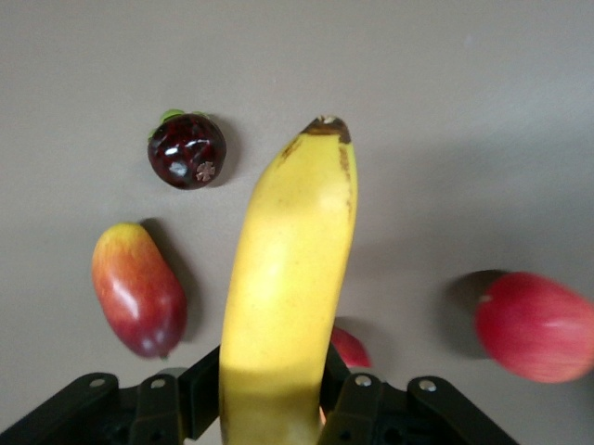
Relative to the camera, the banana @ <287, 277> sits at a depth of 0.106 meters.
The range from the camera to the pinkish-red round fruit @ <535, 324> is 0.240 meters.
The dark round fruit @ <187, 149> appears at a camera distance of 0.271 meters.
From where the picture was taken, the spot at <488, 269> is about 0.305 meters away.
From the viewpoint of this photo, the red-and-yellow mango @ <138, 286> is 0.292 meters away.
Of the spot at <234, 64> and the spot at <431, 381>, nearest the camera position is the spot at <431, 381>.
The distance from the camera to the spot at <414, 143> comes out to 0.298 meters.
